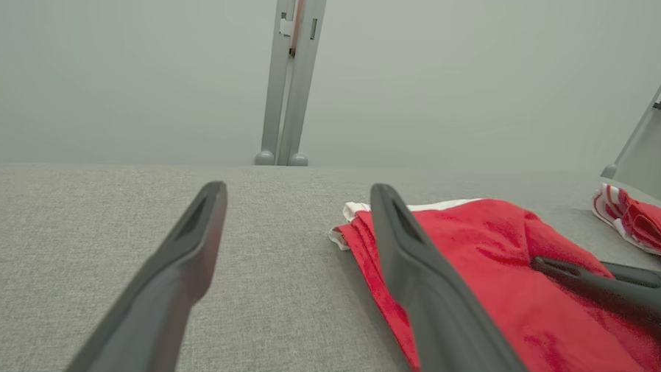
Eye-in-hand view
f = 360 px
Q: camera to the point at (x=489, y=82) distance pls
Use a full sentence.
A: The point at (x=489, y=82) appears at a camera distance of 31.2 inches.
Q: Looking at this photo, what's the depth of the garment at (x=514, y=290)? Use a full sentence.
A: The z-distance from the camera to the garment at (x=514, y=290) is 9.7 inches.
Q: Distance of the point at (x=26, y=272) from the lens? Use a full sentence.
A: From where the picture was taken, the point at (x=26, y=272) is about 8.1 inches away.
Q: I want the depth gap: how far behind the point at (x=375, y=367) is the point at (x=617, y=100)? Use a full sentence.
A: The camera's distance to the point at (x=617, y=100) is greater than its distance to the point at (x=375, y=367) by 28.8 inches.
